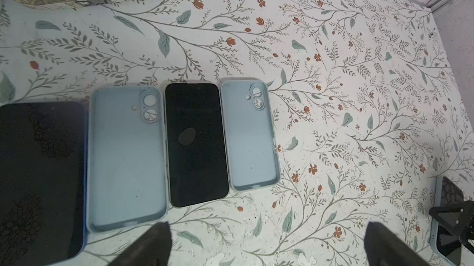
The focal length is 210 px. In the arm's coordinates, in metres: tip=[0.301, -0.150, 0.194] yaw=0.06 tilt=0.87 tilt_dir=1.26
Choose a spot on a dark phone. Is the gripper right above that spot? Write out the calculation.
Dark phone: at (197, 159)
Spot straight below the gripper: (205, 207)
Gap right in the image ≈ -0.015 m
Gap up in the image ≈ 0.054 m
Image right, in the arm's axes = (cos(yaw), sin(yaw)) = (cos(0.06), sin(0.06)) = (0.998, 0.060)
Image up, in the arm's axes = (-sin(yaw), cos(yaw)) = (-0.060, 0.998)
Move = gap right * image right + gap up * image up = -0.015 * (0.998, 0.060) + 0.054 * (-0.060, 0.998) = (-0.018, 0.053) m
Target = tip + move = (0.301, -0.150) + (-0.018, 0.053) = (0.283, -0.097) m
Distance to move = sqrt((-0.018)^2 + 0.053^2) = 0.056 m
Lined up (within 0.02 m)? 0.056 >= 0.02, so no
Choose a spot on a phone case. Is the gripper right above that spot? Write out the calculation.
Phone case: at (126, 181)
Spot straight below the gripper: (205, 207)
Gap right in the image ≈ -0.086 m
Gap up in the image ≈ 0.029 m
Image right, in the arm's axes = (cos(yaw), sin(yaw)) = (cos(0.06), sin(0.06)) = (0.998, 0.060)
Image up, in the arm's axes = (-sin(yaw), cos(yaw)) = (-0.060, 0.998)
Move = gap right * image right + gap up * image up = -0.086 * (0.998, 0.060) + 0.029 * (-0.060, 0.998) = (-0.088, 0.024) m
Target = tip + move = (0.301, -0.150) + (-0.088, 0.024) = (0.213, -0.126) m
Distance to move = sqrt((-0.088)^2 + 0.024^2) = 0.091 m
Lined up (within 0.02 m)? 0.091 >= 0.02, so no
